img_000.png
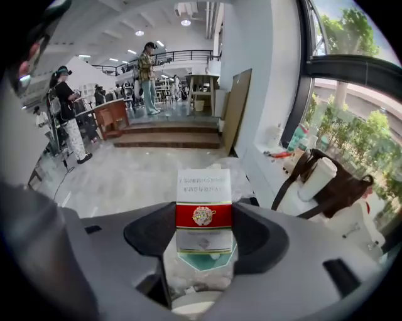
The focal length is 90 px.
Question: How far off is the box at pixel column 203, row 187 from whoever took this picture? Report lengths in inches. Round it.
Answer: About 4 inches.

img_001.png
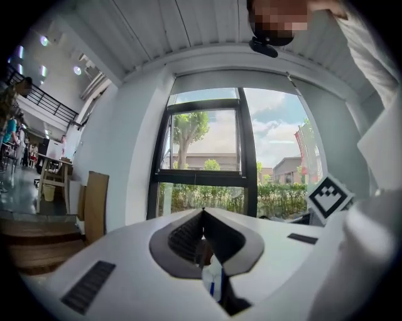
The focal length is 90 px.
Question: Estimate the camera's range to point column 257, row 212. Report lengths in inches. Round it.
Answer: About 26 inches.

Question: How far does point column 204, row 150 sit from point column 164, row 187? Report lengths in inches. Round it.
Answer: About 23 inches.

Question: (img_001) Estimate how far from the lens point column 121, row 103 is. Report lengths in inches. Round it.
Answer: About 37 inches.

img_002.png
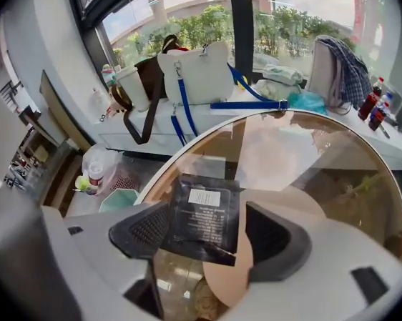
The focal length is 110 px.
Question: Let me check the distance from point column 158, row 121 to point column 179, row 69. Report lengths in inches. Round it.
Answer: About 8 inches.

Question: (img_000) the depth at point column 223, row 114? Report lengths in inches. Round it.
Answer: About 59 inches.

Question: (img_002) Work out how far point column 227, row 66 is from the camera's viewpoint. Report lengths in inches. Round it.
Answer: About 9 inches.

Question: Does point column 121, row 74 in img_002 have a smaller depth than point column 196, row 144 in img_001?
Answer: Yes.

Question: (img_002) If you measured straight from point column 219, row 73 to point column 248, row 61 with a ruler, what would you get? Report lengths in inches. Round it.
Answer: About 8 inches.

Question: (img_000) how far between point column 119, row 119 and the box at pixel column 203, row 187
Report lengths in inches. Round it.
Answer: About 88 inches.

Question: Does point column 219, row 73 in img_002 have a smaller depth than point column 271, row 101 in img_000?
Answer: Yes.

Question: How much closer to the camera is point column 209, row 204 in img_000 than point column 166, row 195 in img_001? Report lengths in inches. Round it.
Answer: 34 inches.

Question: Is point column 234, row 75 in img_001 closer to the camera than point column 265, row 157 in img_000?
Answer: No.

